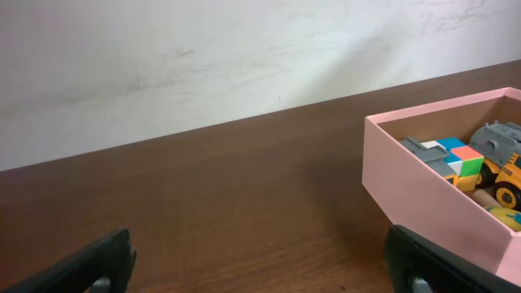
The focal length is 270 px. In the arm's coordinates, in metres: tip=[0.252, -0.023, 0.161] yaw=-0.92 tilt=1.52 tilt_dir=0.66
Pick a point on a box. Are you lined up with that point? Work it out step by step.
Box: at (424, 204)
Where the gripper would land if it went straight down: below the picture
Gap right in the picture: about 0.134 m
Gap up in the picture: about 0.114 m
Picture right, in the arm's axes = (cos(yaw), sin(yaw)) = (cos(-0.92), sin(-0.92)) = (0.606, -0.796)
Picture up, in the arm's axes = (-sin(yaw), cos(yaw)) = (0.796, 0.606)
Move = gap right * picture right + gap up * picture up = 0.134 * (0.606, -0.796) + 0.114 * (0.796, 0.606) = (0.172, -0.038) m
New position = tip + move = (0.252, -0.023) + (0.172, -0.038) = (0.424, -0.061) m
Length of the move = sqrt(0.172^2 + (-0.038)^2) = 0.176 m
Lined up (within 0.02 m)? 0.176 >= 0.02, so no
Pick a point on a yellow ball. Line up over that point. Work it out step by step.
Yellow ball: at (505, 215)
Where the gripper would land if it went straight down: below the picture
Gap right in the picture: about 0.196 m
Gap up in the picture: about 0.101 m
Picture right, in the arm's axes = (cos(yaw), sin(yaw)) = (cos(-0.92), sin(-0.92)) = (0.606, -0.796)
Picture up, in the arm's axes = (-sin(yaw), cos(yaw)) = (0.796, 0.606)
Move = gap right * picture right + gap up * picture up = 0.196 * (0.606, -0.796) + 0.101 * (0.796, 0.606) = (0.199, -0.095) m
New position = tip + move = (0.252, -0.023) + (0.199, -0.095) = (0.451, -0.118) m
Length of the move = sqrt(0.199^2 + (-0.095)^2) = 0.221 m
Lined up before moving (within 0.02 m)? 0.221 >= 0.02, so no
